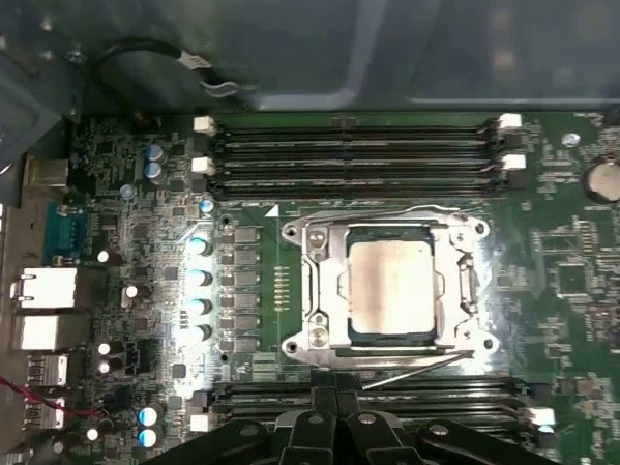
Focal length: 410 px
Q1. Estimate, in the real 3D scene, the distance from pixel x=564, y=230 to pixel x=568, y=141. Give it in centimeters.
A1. Roughly 4.7 centimeters.

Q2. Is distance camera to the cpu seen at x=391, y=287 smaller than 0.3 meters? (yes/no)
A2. Yes

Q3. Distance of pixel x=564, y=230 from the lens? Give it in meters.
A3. 0.208 meters.

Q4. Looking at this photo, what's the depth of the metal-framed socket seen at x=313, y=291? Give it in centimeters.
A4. Close to 19.7 centimeters.

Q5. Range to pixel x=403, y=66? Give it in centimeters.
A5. It's 17.9 centimeters away.

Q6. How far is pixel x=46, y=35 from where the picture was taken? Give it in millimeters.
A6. Close to 147 millimeters.

